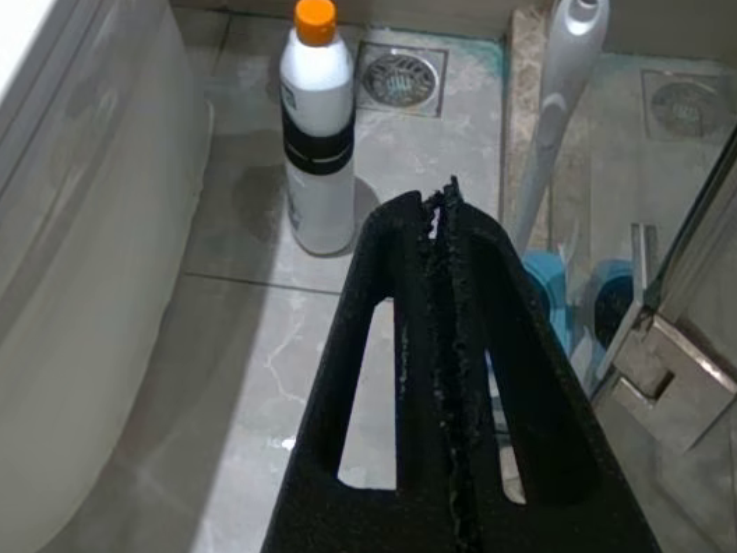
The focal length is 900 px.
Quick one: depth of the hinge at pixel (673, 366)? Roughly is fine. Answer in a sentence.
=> The hinge at pixel (673, 366) lies at roughly 48cm from the camera.
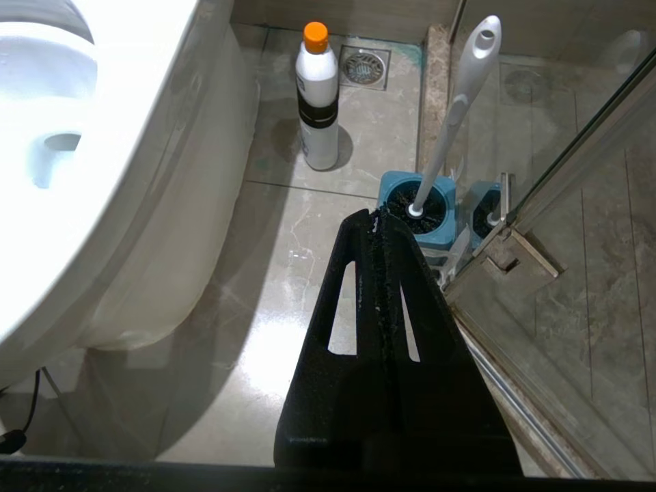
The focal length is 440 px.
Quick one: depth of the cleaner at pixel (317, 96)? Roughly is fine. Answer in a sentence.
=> The cleaner at pixel (317, 96) lies at roughly 63cm from the camera.
